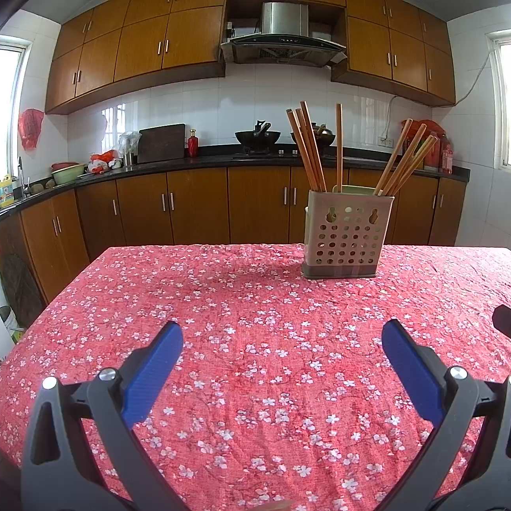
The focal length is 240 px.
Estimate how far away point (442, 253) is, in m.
0.519
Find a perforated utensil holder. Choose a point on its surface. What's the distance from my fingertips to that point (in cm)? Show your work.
Where the fingertips would meet: pixel (283, 319), depth ≈ 13.1 cm
Perforated utensil holder: pixel (346, 226), depth ≈ 36.3 cm
Forward = object depth − fingertip depth = 36.3 − 13.1 = 23.2 cm
Right of the fingertips ≈ 9.8 cm
Down from the fingertips ≈ -8.2 cm
Distance = √(forward² + right² + down²) = √(23.2² + 9.8² + (-8.2)²) = 26.5 cm
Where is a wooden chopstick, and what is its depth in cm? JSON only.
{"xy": [289, 112], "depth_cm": 25.3}
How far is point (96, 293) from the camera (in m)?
0.315
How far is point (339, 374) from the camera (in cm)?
22.3
